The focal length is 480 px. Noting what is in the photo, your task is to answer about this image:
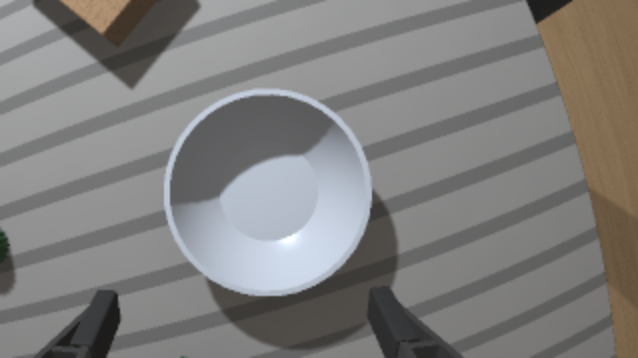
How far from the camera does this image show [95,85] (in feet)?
0.84

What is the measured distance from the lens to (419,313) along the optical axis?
272mm

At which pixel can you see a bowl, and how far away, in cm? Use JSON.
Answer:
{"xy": [267, 193], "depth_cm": 26.1}

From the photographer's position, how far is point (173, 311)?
26.1 cm

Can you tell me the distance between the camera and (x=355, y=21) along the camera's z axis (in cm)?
27.0

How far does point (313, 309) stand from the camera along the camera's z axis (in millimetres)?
267

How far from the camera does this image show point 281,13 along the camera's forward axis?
266 millimetres

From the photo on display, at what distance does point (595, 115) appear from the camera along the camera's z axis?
119.2 centimetres

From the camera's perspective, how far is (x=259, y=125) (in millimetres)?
254
